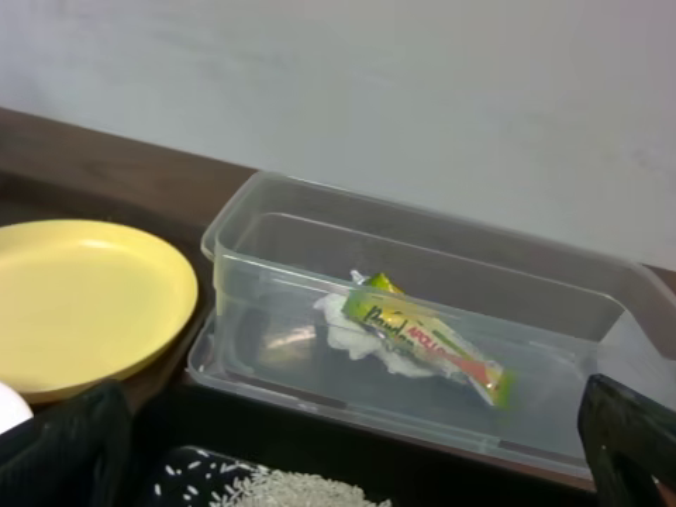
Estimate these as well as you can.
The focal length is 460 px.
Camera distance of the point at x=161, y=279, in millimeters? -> Close to 373 mm.
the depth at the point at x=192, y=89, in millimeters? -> 582 mm, roughly.
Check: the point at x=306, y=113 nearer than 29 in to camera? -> yep
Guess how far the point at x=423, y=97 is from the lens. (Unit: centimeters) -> Close to 54.7 cm.
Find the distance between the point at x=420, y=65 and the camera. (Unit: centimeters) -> I'd estimate 53.0 cm.
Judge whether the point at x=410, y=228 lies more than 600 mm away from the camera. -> nope
